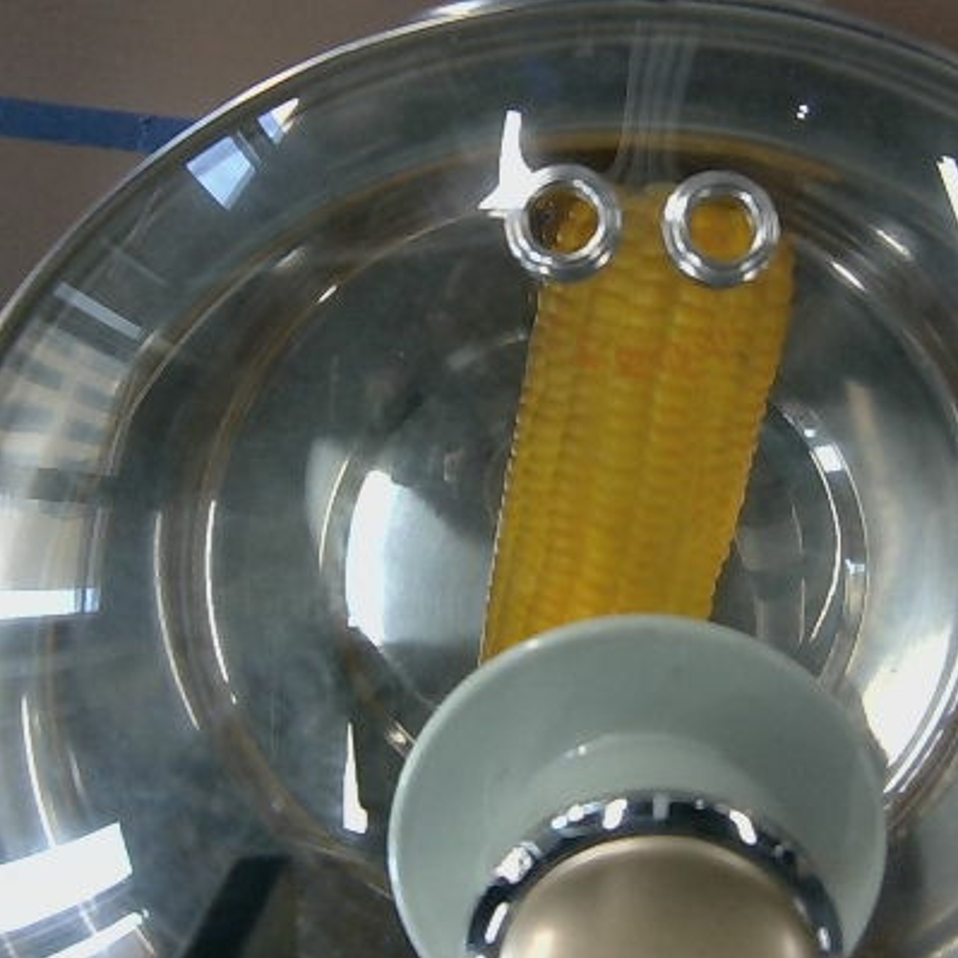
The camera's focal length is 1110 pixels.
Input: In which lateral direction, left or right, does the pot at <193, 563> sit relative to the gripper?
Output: left
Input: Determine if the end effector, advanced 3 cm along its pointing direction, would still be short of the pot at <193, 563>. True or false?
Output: true
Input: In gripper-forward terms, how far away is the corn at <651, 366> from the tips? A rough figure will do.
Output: 6 cm
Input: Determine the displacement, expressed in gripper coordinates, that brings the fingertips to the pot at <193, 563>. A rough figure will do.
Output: 9 cm to the left, 3 cm up, 8 cm forward
